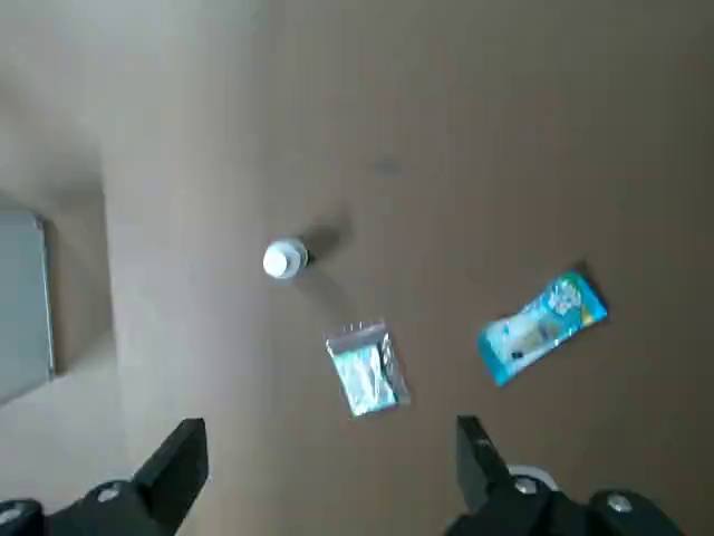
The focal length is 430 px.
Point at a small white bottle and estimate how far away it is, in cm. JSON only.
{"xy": [283, 258], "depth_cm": 50.6}
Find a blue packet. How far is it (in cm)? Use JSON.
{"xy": [543, 327], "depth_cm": 58.2}
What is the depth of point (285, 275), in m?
0.520
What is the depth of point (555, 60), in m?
0.555
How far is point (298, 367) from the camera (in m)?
0.618
